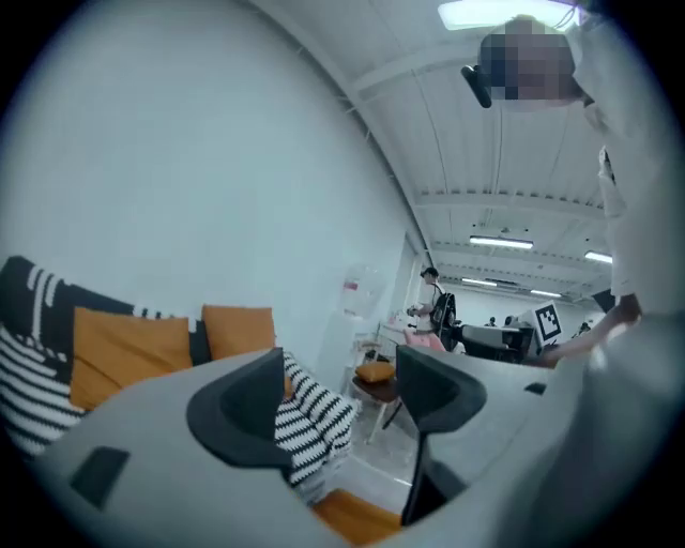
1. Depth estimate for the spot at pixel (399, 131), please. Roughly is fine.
The camera is separated from the spot at pixel (399, 131) by 1.5 m.
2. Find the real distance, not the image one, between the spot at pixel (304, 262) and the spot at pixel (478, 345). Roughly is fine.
The distance from the spot at pixel (304, 262) to the spot at pixel (478, 345) is 1.1 m.
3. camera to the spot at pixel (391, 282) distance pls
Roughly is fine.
The spot at pixel (391, 282) has a depth from the camera of 2.5 m.
